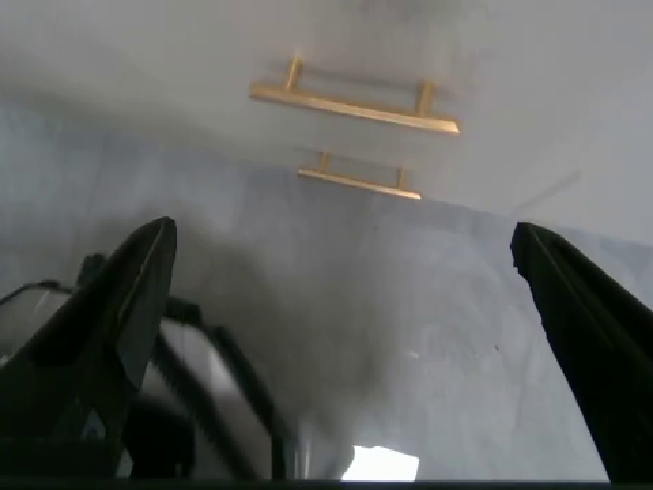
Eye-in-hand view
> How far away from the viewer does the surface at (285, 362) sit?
Somewhere near 700 mm.
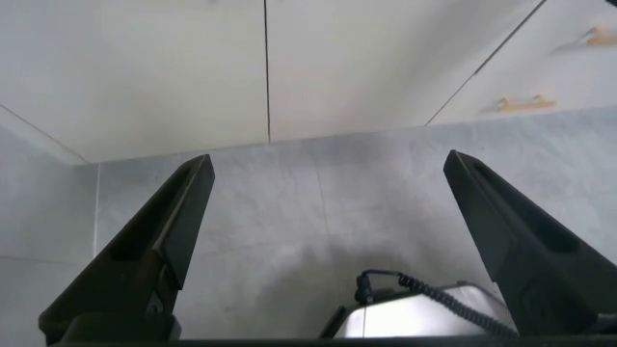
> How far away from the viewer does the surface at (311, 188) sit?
Somewhere near 789 mm.
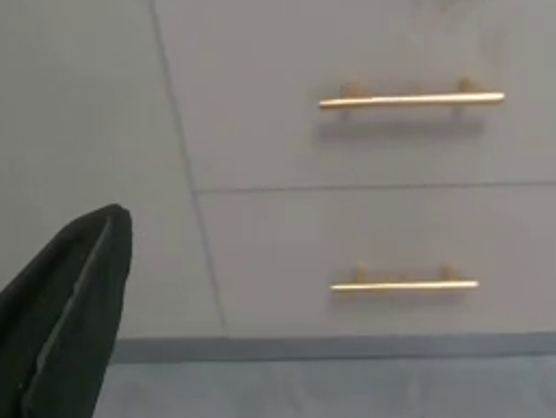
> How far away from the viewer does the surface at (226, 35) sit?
Somewhere near 577 mm.
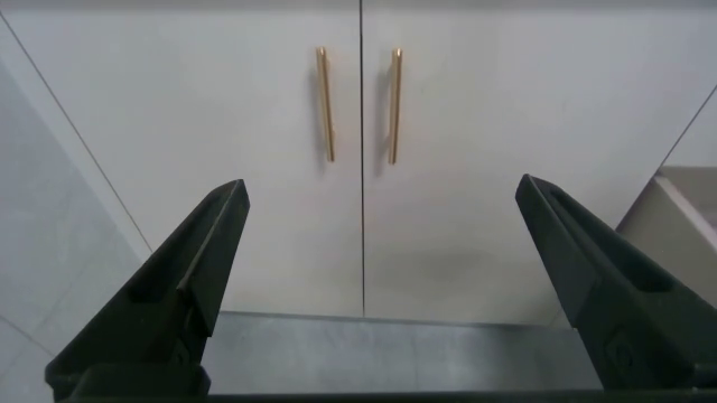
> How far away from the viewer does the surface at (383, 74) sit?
Somewhere near 387 mm.
